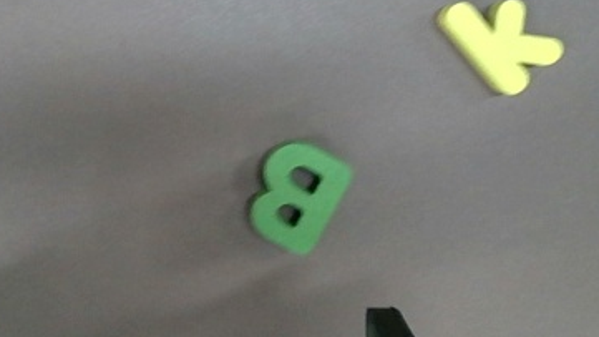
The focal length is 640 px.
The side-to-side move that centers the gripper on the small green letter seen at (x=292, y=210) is 33 millimetres right.
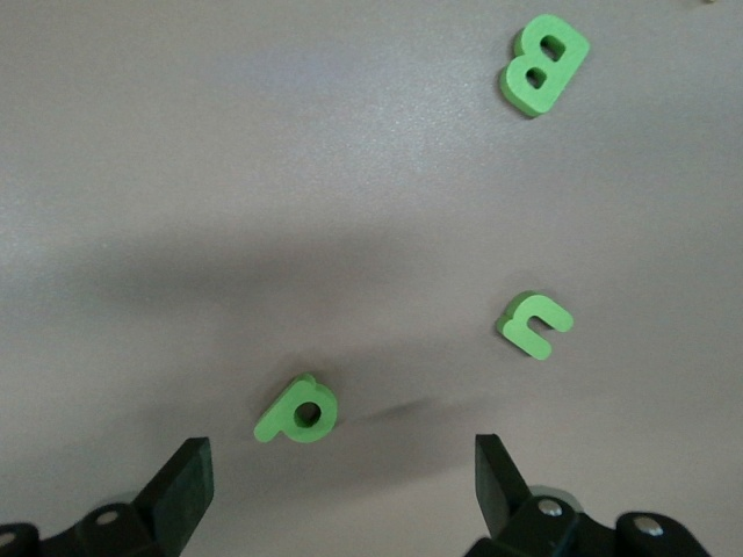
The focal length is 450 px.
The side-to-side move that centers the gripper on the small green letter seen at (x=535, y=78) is 72 millimetres right.
